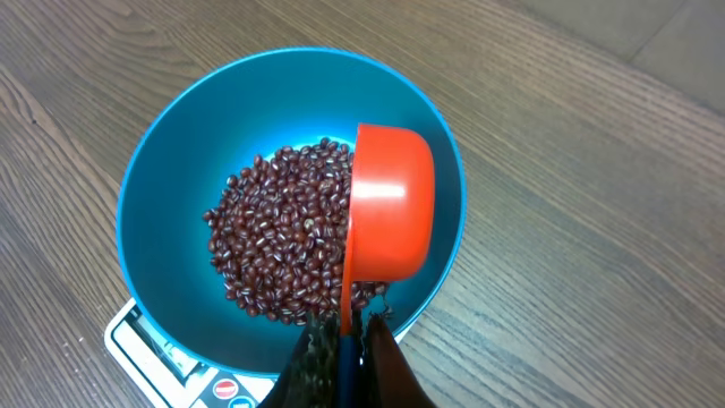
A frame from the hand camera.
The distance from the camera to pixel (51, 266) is 272 millimetres.
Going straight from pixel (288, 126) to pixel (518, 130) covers 184 millimetres.
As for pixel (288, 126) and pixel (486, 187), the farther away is pixel (486, 187).
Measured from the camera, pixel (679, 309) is 242 millimetres away.
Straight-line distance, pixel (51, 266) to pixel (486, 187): 332 millimetres.
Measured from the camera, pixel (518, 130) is 296 millimetres away.
